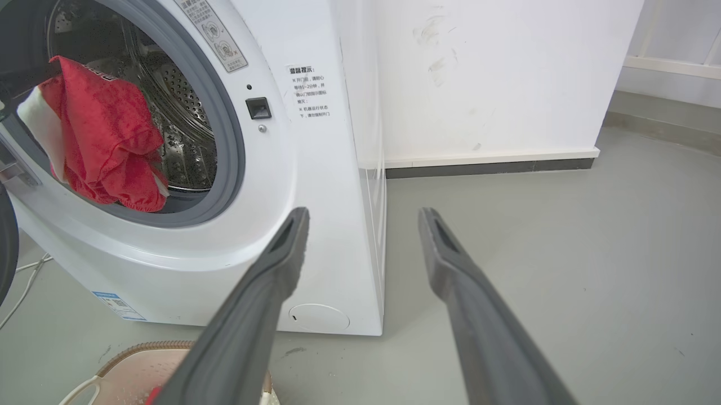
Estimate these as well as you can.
Input: For this image, determine the depth of the surface at (614, 253). Round it.
Output: 25 inches
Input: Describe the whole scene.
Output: A white front-loading machine stands open on a smooth grey floor, with red and white fabric hanging in its round doorway. Part of a basket is visible at the bottom, and two grey gripper fingers reach in from the lower edge. Behind them is a scuffed white wall or panel with a dark strip along its base.
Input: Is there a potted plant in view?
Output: No, there isn't one.
Input: How much more depth does the dark skirting at (490, 165) have than the surface at (350, 143)? Round it.
Output: 25 inches
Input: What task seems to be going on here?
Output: Laundry is being moved into or out of a washing machine.
